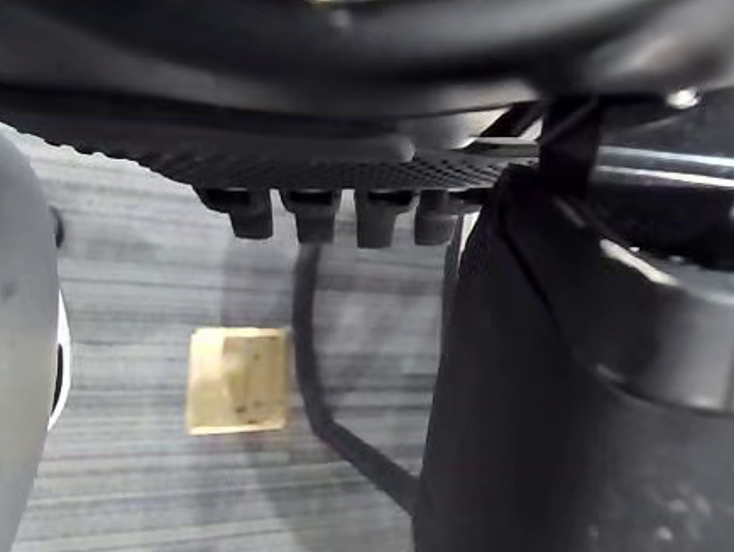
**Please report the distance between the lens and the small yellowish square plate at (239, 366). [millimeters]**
612 mm

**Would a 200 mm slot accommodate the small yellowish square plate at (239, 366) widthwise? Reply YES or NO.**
YES

